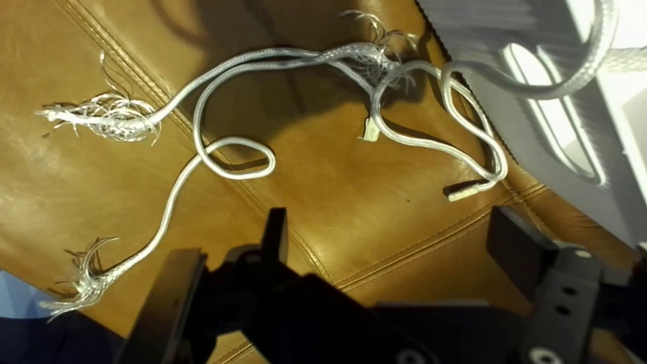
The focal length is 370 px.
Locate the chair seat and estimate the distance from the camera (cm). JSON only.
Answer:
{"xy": [353, 177], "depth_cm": 35.7}

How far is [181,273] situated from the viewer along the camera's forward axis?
0.103 metres

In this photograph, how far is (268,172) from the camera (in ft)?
1.097

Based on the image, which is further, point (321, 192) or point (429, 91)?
point (321, 192)

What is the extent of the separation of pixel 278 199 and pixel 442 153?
0.534 ft

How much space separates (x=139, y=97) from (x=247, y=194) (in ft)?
0.404

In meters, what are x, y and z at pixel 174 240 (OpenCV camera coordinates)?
(-0.145, 0.058, 0.363)

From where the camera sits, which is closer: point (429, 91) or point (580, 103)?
point (580, 103)

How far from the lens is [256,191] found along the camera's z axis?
35.3cm

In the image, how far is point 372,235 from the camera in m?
0.386

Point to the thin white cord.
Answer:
(328, 55)

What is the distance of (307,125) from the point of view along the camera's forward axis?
12.87 inches

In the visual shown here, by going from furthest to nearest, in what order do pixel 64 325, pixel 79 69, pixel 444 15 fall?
pixel 64 325 → pixel 79 69 → pixel 444 15

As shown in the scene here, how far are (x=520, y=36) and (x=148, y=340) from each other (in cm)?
20.4

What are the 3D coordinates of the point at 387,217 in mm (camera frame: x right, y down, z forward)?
(66, 36, 378)

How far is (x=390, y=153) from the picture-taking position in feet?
1.140

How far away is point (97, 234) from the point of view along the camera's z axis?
1.130 ft

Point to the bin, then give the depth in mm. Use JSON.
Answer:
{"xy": [520, 126], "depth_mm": 270}

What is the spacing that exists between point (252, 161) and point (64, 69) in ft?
0.518

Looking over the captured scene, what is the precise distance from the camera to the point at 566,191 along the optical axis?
280 mm
